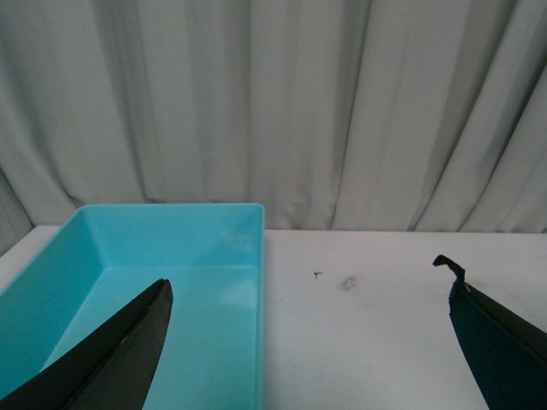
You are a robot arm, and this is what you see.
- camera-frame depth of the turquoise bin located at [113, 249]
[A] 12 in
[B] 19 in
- [B] 19 in
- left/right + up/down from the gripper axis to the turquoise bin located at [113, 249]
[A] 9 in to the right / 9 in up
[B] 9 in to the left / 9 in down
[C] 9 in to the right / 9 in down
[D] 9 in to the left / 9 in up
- [B] 9 in to the left / 9 in down
